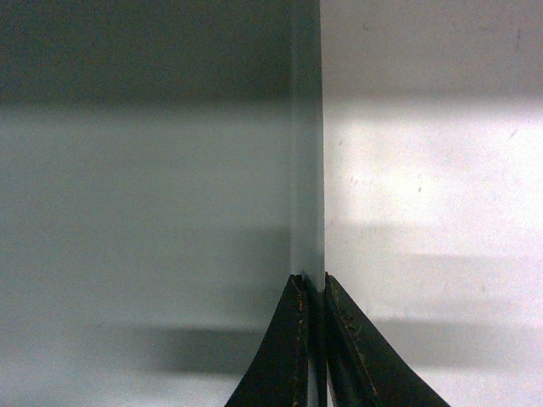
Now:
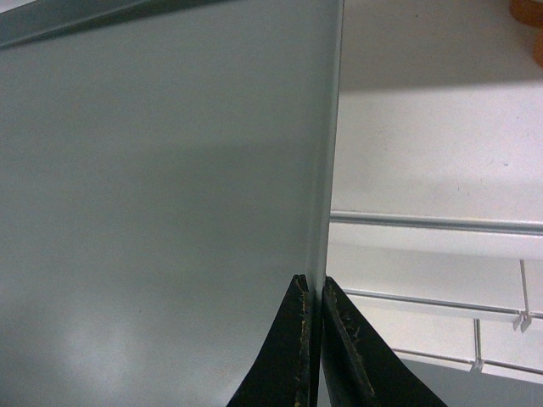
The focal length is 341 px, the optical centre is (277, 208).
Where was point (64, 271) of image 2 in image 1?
out of view
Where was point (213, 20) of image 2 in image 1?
out of view
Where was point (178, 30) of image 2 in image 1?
out of view
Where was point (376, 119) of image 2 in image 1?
[316, 191]
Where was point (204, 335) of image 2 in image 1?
out of view
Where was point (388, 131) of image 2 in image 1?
[349, 238]
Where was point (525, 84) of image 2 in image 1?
out of view
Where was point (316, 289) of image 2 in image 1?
on the gripper
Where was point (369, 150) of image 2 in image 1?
hidden
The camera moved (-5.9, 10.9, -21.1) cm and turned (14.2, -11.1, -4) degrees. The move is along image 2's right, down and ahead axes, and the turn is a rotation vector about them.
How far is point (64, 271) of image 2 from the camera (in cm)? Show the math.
Match in image 1: out of view, so can't triangulate
Depth by eye ≈ 14.6 cm
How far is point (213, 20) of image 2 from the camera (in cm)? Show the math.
Match in image 1: out of view, so can't triangulate
Depth by eye ≈ 16.4 cm
